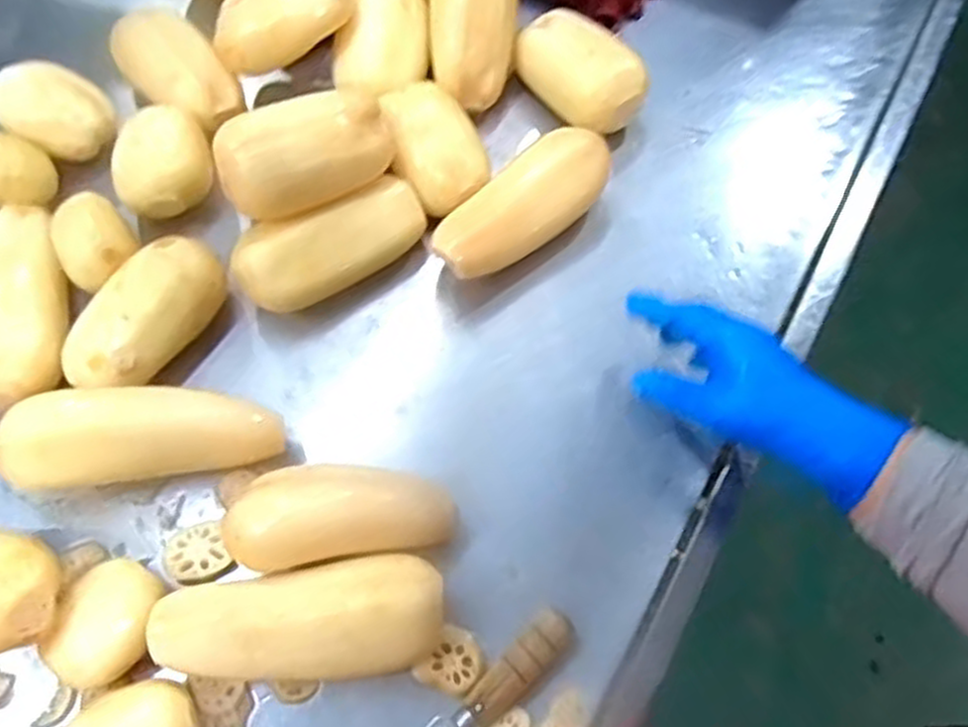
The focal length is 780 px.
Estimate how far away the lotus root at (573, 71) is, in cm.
69.2
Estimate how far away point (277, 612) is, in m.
0.468
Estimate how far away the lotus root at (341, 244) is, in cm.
61.7
